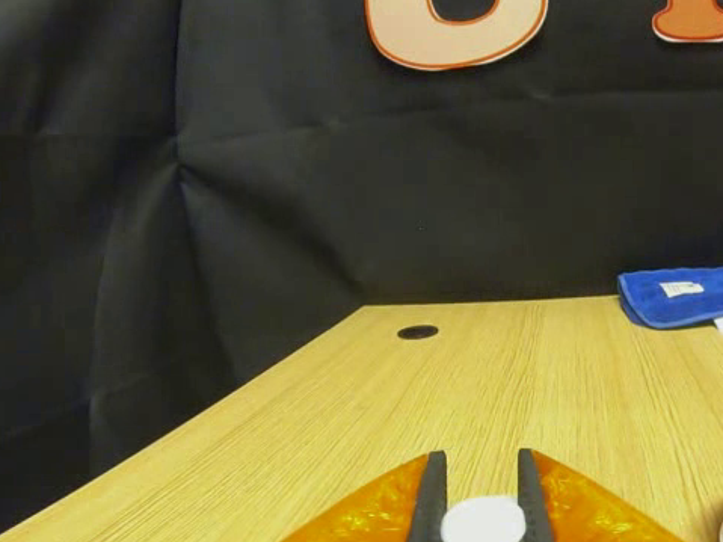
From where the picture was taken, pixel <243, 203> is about 74.1 cm away.
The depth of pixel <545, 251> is 65.7 cm.
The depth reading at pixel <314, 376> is 52.8 cm.
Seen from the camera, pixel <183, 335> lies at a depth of 70.4 cm.
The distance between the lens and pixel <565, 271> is 65.7 cm.
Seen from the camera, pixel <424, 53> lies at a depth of 61.4 cm.
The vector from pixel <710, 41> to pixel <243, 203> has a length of 73.2 cm.
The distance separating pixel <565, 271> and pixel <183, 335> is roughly 58.4 cm.
